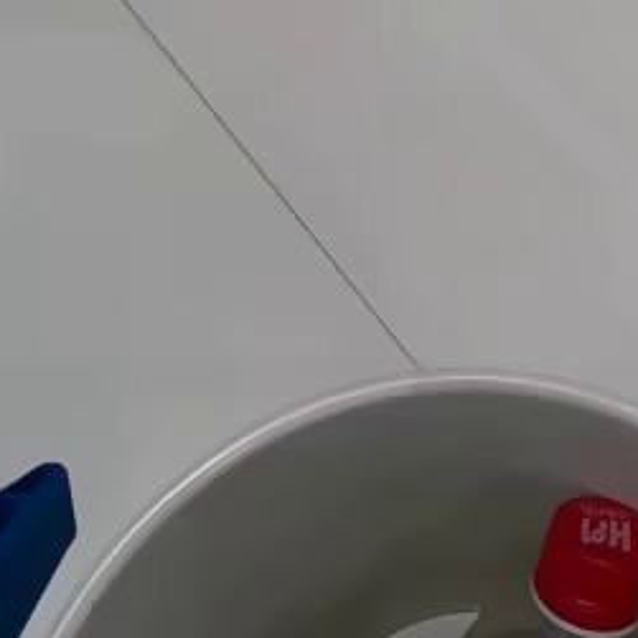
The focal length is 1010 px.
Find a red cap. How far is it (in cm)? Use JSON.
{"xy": [590, 563], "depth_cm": 27.0}
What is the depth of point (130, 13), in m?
0.623
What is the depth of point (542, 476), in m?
0.289
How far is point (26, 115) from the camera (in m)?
0.585
